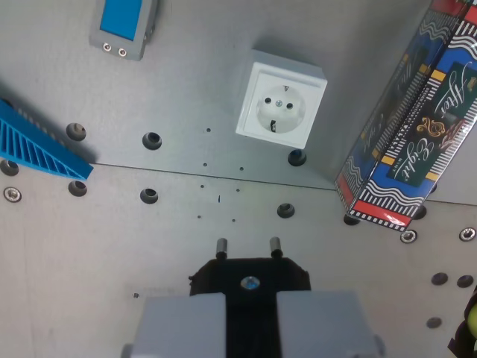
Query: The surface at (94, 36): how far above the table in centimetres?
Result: The surface at (94, 36) is 4 cm above the table.
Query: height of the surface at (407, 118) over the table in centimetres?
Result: Measured up from the table, the surface at (407, 118) is at 6 cm.
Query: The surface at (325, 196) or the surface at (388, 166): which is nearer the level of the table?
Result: The one that's lower is the surface at (325, 196).
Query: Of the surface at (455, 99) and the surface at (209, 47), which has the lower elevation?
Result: Of the surface at (455, 99) and the surface at (209, 47), the surface at (209, 47) is lower.
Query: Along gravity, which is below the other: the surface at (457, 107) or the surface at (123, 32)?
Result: Of the surface at (457, 107) and the surface at (123, 32), the surface at (123, 32) is lower.
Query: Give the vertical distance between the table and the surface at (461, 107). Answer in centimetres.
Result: Relative to the table, the height of the surface at (461, 107) is 6 cm.
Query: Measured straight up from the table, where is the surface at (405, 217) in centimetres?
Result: Measured up from the table, the surface at (405, 217) is at 6 cm.
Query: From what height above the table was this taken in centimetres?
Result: The lens's height over the table is 40 cm.
